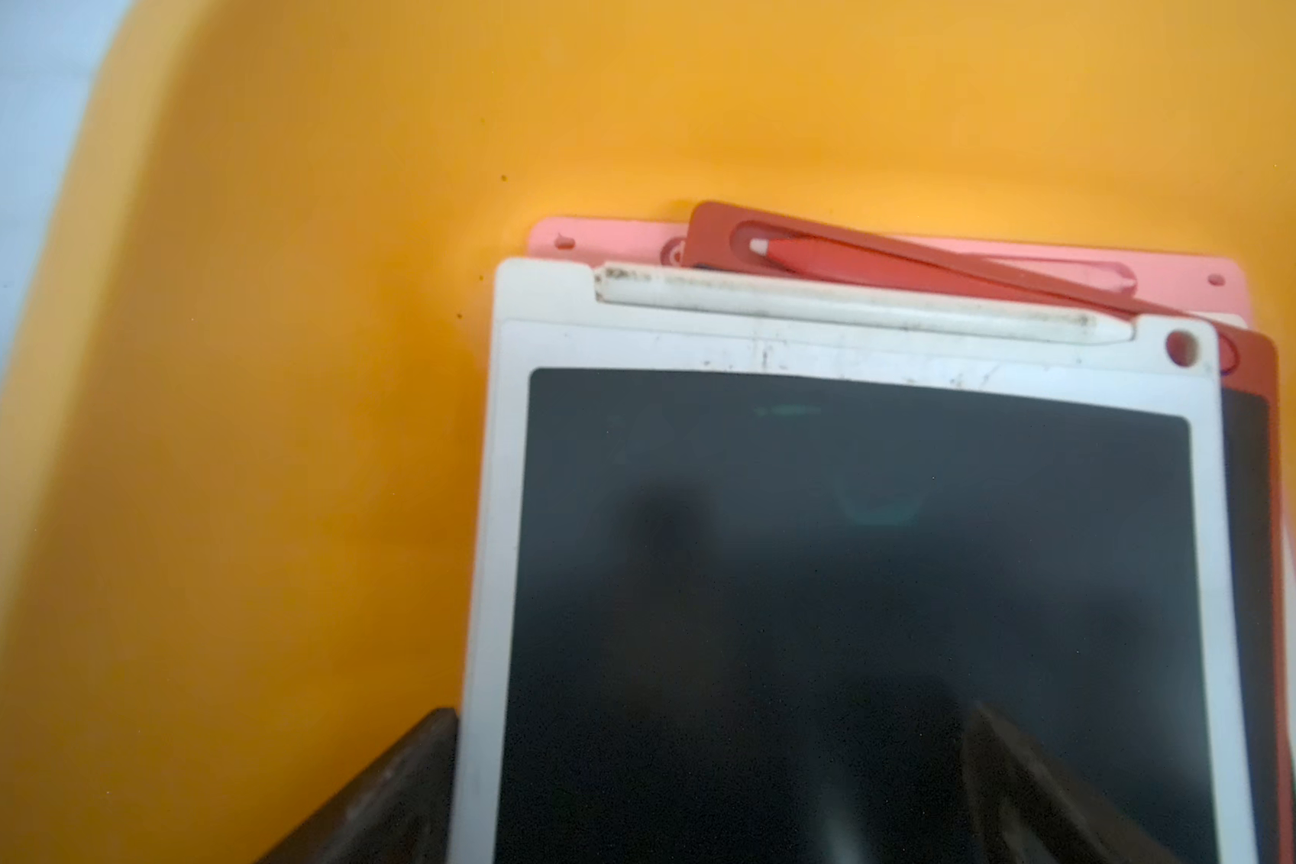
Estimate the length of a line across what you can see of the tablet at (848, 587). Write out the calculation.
Real span ~ 15.2 cm
Endpoints: (474, 587), (1231, 587)
Span in the image = 1231 - 474 = 757 px
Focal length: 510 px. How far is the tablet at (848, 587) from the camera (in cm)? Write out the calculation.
Depth = focal length * real span / span in the image = 510 * 15.2 / 757 = 10.2 cm
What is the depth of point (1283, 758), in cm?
10.4
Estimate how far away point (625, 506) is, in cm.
9.9
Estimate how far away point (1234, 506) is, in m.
0.111
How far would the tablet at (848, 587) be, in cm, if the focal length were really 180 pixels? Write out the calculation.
Depth = focal length * real span / span in the image = 180 * 15.2 / 757 = 3.6 cm
